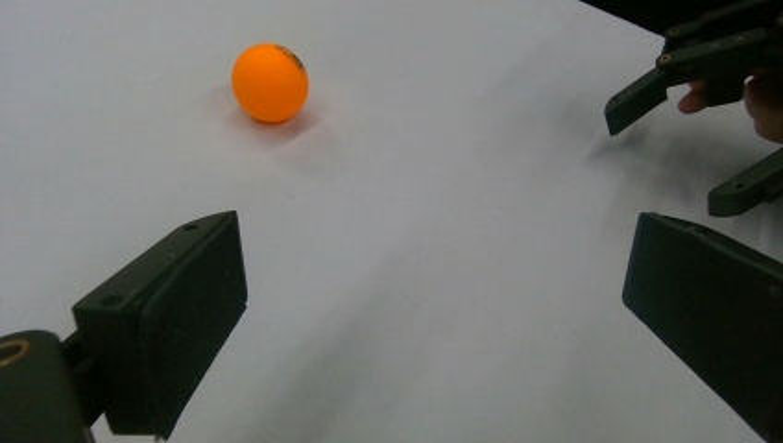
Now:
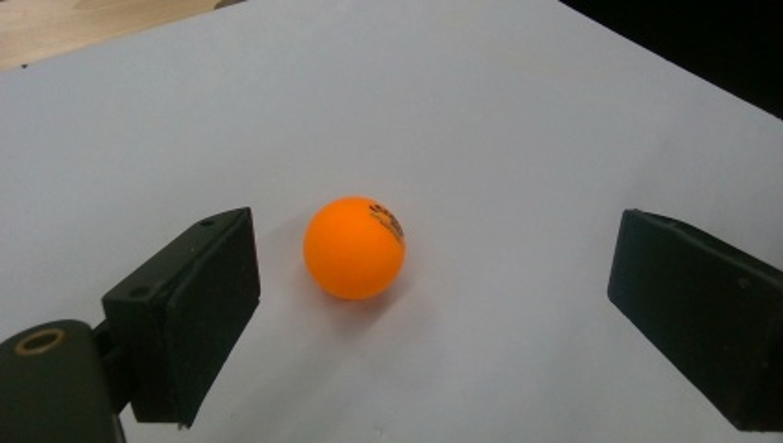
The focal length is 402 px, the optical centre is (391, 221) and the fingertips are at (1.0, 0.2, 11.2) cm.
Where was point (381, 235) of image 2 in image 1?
[288, 69]
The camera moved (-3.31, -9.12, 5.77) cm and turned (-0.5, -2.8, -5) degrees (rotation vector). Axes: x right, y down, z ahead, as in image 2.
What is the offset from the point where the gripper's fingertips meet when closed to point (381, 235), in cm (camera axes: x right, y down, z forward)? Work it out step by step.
Match in image 1: (288, 69)
Lens distortion: small
With the camera's turn undone = (288, 69) rotated by (0.5, 2.8, 5) degrees = (322, 59)
Parallax in y = 59 - 235 = -176 px
Pixels from centre = 59 - 221 = -162 px
Depth = (focal length × move down - pixels from centre × move ahead) / parallax = (402 × (-9.12) - (-162) × 5.77) / (-176) = (-3666.24 - (-934.74)) / (-176) = -2731.5 / (-176) = 15.5 cm
Right of the camera = (x - centre x) × depth / focal length = (381 - 391) × 15.5 / 402 = -0.4 cm
Down from the camera = (y - centre y) × depth / focal length = (235 - 221) × 15.5 / 402 = 0.5 cm
Offset = (right, down, depth) - fingertips = (-0.4, 0.5, 15.5) - (1.0, 0.2, 11.2) = (-1.4, 0.3, 4.3) cm
Between the fingers? no
